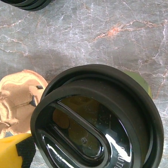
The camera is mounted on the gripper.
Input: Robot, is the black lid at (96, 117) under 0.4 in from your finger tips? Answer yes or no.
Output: no
